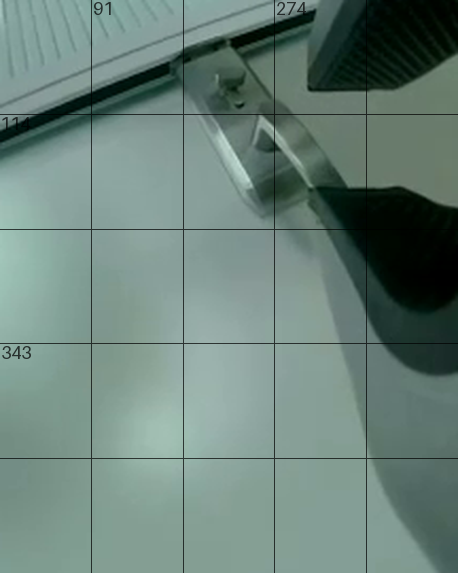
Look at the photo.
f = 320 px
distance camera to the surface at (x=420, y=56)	0.072 meters
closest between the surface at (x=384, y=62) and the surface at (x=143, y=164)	the surface at (x=384, y=62)
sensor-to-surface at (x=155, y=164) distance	0.270 meters
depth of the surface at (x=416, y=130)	0.287 meters
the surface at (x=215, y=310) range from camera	0.262 meters
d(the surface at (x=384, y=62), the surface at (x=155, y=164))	0.232 meters
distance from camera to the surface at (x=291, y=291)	0.267 meters
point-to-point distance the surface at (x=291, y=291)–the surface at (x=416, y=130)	0.207 meters
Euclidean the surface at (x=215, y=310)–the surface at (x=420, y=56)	0.217 meters
